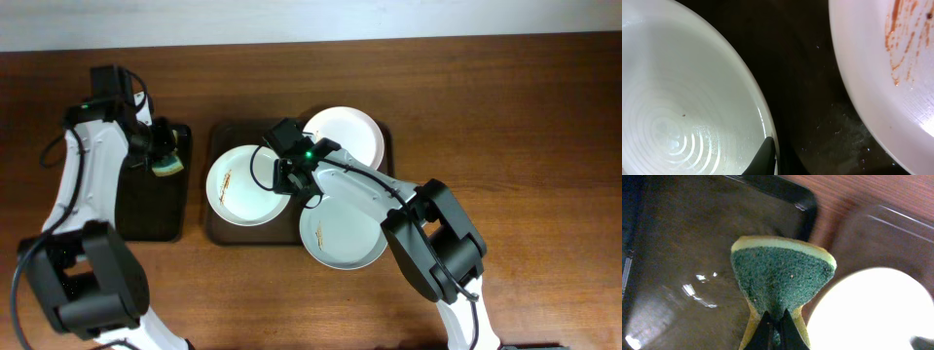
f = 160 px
Q1. How distant is the green-and-yellow sponge at [783, 276] from the narrow black tray at [680, 238] in m? Number only.
A1. 0.150

Q2. Is the surface at [688, 217] farther from the camera than the surface at [762, 303], or is it the other way around?
A2. surface at [688, 217]

Q3. Camera-to-green-and-yellow sponge at [783, 276] range in m? Number only.
A3. 0.089

Q4. Depth to the narrow black tray at [680, 238], please. Measure in m. Number only.
A4. 0.179

Q5. What is the true 3D distance from the surface at [912, 185] to the surface at [762, 303] in m? Number only.
A5. 0.250

Q6. Check: the surface at [912, 185] nearer than 0.3 m to camera? Write 1 for yes and 0 for no.
A6. 1

